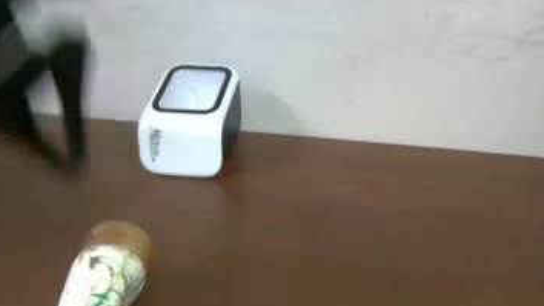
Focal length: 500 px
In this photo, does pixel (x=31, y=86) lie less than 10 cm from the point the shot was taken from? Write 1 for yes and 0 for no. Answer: 0
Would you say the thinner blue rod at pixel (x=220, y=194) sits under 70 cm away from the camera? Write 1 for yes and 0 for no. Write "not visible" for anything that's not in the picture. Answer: not visible
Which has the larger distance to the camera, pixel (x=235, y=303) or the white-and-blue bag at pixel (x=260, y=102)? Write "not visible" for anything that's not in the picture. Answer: not visible
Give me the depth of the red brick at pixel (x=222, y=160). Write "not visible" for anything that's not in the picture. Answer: not visible
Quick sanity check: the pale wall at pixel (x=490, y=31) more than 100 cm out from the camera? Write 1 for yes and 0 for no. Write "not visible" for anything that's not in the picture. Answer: 0
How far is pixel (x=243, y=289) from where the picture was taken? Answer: 37.7 cm
